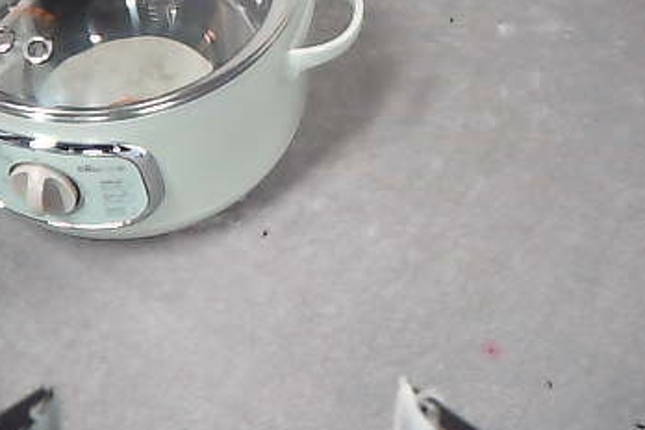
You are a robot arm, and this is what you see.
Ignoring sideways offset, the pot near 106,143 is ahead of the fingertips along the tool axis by 12.3in.
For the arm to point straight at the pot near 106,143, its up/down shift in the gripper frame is 1.4in down.
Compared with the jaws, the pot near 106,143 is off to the left.
